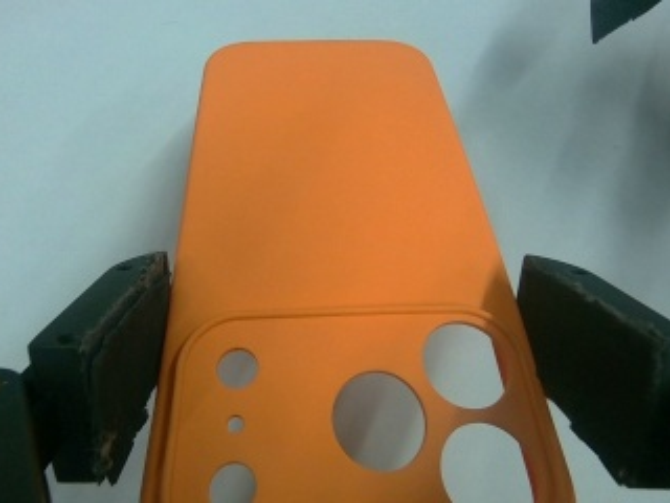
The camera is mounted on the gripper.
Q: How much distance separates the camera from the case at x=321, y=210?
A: 10 cm or so.
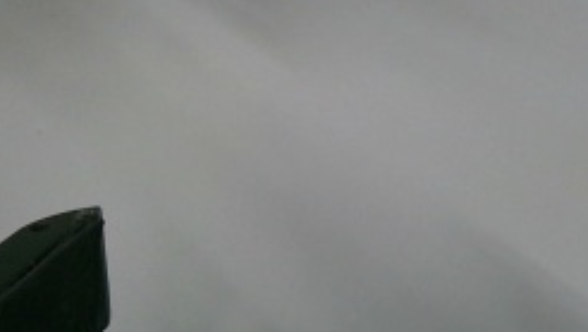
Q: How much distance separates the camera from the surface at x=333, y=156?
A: 18 cm or so.
